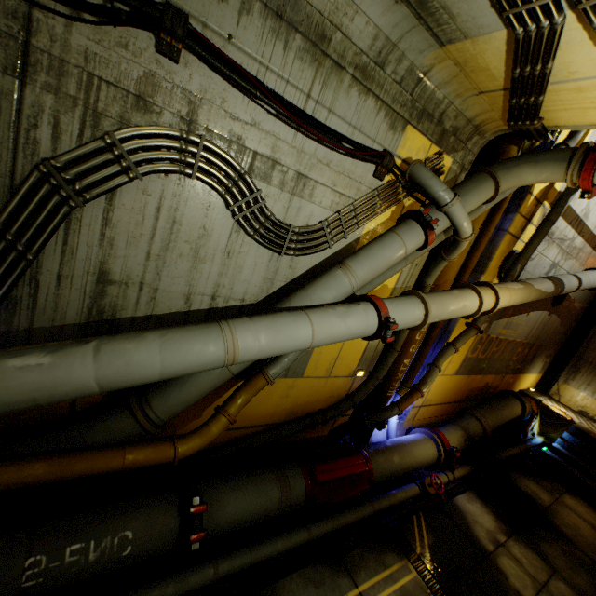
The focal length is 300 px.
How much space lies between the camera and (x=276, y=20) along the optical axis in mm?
3082

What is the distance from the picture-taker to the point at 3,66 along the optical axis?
2.33 meters

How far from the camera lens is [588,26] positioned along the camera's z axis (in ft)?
8.97

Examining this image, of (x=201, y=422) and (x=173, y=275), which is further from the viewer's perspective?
(x=201, y=422)

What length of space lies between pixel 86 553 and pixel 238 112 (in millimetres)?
5016

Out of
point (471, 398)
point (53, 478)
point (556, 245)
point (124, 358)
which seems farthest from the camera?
point (471, 398)

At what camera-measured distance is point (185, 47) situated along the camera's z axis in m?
2.79

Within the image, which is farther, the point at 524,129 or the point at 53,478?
the point at 524,129

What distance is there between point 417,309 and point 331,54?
135 inches

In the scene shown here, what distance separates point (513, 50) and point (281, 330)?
3.90 m

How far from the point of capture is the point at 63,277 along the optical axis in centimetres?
308

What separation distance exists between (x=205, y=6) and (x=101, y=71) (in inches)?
44.6

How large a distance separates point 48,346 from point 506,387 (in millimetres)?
14113

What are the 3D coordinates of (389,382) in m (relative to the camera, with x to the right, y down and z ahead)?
(2.07, 1.90, 6.73)

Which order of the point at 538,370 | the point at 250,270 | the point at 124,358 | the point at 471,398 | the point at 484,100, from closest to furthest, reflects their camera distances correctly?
the point at 124,358, the point at 250,270, the point at 484,100, the point at 471,398, the point at 538,370

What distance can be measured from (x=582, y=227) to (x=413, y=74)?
341 inches

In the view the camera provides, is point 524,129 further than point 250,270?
Yes

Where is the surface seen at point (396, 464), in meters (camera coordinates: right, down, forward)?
(2.07, 3.50, 6.28)

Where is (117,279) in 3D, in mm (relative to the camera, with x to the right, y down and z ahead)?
(-2022, -204, 3344)

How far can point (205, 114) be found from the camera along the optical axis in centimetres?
311

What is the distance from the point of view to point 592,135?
7.13 metres

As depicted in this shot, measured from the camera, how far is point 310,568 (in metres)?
4.42

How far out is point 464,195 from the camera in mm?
4652
